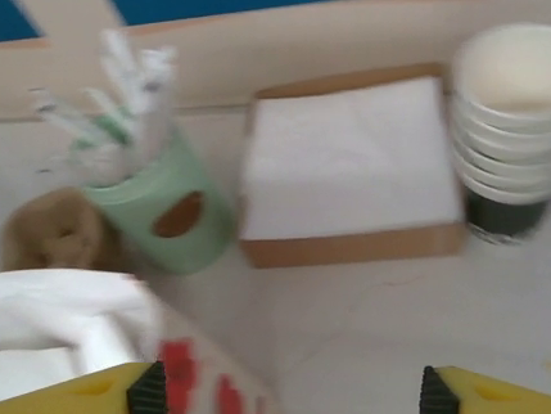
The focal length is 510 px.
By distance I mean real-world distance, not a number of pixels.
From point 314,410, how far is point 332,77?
0.370m

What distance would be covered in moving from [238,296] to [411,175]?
20.9cm

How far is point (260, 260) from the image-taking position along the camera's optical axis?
0.507 metres

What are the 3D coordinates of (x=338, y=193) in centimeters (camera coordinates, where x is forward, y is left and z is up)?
(49.1, -6.1, 1.3)

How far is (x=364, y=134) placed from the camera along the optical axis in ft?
1.737

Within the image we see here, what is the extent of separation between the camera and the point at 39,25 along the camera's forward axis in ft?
2.134

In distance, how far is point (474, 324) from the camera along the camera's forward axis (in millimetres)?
429

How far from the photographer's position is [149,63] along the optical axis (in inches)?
16.63

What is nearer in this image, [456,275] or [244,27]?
[456,275]

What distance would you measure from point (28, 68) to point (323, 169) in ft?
1.570

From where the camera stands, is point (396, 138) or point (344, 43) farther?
point (344, 43)

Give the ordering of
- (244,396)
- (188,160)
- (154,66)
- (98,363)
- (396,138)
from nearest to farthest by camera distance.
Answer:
(98,363) → (244,396) → (154,66) → (188,160) → (396,138)

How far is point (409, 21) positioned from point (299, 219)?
24.7cm

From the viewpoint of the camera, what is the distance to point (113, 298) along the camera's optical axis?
24.4cm

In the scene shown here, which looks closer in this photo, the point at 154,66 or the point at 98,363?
the point at 98,363

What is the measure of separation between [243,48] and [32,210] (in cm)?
30.2

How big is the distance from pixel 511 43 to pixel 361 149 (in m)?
0.196

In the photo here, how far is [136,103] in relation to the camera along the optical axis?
386 millimetres

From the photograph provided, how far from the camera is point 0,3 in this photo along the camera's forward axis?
24.91 inches

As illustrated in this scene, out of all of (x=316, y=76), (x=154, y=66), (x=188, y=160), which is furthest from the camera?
(x=316, y=76)

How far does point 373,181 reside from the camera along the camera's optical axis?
1.599ft

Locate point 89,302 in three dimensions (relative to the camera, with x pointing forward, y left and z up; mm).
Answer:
(255, 93, -48)

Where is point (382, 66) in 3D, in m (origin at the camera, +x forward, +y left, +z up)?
(0.592, -0.126, 0.166)
